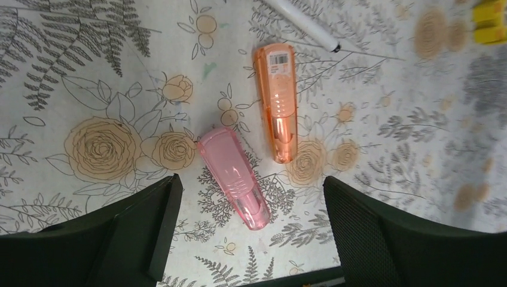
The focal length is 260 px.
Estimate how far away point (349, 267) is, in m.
0.109
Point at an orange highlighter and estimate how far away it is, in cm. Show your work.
Location: (273, 57)
Opposite edges: (271, 44), (290, 161)
Apparent span = √((290 - 271)² + (161 - 44)²) = 119 px
Real span ≈ 8.3 cm
Distance = focal length × real span / apparent span = 260 × 8.3 / 119 = 18.1 cm
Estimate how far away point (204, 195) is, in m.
0.185
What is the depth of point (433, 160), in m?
0.286
